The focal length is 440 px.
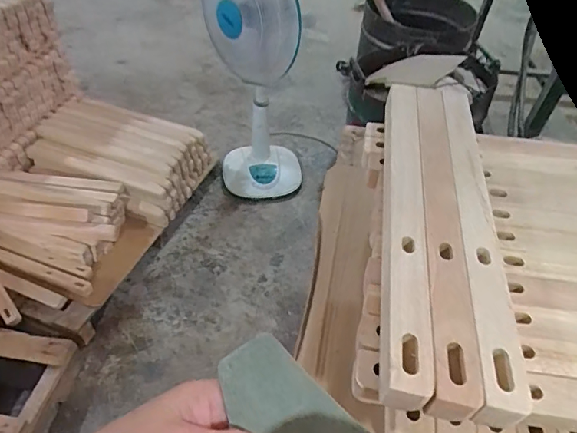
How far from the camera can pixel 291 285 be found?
5.090 feet

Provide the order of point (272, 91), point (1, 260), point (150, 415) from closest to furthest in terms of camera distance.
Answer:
point (150, 415) < point (1, 260) < point (272, 91)

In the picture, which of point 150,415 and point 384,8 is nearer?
point 150,415

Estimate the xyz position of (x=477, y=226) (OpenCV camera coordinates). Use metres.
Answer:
(0.182, 0.009, 0.426)

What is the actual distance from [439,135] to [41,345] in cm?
119.8

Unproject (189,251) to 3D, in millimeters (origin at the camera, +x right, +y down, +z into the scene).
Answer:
(-365, 128, 1632)

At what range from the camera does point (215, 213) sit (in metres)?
1.794

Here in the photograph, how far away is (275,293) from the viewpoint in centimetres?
152.8

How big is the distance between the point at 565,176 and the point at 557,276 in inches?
6.29

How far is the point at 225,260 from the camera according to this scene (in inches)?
63.56

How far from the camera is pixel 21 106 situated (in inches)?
56.73

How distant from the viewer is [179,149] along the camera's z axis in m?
1.548

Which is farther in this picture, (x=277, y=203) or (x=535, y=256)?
(x=277, y=203)

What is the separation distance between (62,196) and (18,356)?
48.9cm

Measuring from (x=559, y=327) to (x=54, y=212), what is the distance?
1.354m

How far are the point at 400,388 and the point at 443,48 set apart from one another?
6.539 feet

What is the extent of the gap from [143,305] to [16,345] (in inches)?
14.49

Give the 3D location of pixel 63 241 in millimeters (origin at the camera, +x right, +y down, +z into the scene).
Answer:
(-681, 75, 1342)

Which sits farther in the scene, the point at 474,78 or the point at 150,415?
the point at 474,78

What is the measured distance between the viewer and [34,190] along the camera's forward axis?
55.57 inches

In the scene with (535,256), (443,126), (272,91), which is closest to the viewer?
(535,256)

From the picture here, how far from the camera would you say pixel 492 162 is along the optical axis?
1.799 feet

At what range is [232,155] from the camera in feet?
6.109
